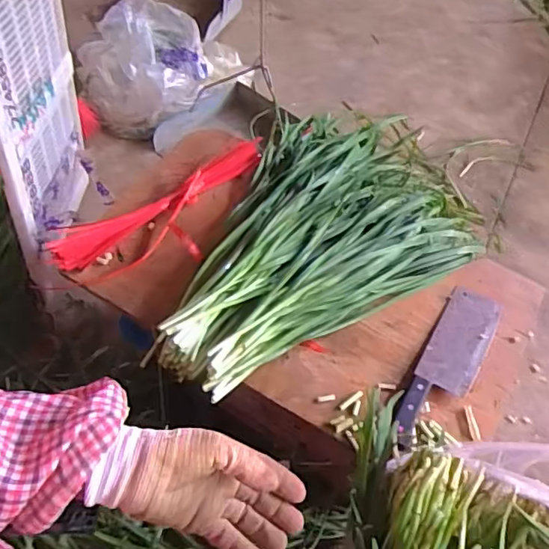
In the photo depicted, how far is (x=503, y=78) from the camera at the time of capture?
1691mm

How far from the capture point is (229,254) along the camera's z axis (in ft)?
2.39

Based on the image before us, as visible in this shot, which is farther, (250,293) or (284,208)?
(284,208)

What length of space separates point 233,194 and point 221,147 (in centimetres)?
9.4

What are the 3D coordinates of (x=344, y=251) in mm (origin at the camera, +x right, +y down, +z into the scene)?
(97, -32, 771)

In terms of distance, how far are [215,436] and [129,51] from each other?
1.21 m

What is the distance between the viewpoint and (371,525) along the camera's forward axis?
1.708 feet

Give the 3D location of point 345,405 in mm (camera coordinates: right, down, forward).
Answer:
(89, 163, 690)

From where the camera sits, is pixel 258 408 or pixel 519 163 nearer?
pixel 258 408

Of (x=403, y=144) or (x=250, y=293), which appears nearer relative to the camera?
(x=250, y=293)

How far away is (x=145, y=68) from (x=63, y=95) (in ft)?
1.17

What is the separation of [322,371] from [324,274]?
126mm

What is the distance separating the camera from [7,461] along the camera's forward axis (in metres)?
0.37

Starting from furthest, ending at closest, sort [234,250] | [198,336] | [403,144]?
[403,144], [234,250], [198,336]

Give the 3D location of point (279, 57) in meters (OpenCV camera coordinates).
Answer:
(0.014, -0.643, 1.640)

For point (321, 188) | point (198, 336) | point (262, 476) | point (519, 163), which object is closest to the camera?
point (262, 476)

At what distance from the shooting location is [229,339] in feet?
2.10

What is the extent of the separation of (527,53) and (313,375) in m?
1.56

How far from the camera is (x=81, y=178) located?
1170 millimetres

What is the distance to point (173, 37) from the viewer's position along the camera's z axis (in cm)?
147.2

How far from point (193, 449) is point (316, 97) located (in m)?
1.36

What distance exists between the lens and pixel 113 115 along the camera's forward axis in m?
1.40

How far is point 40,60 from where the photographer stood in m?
0.91
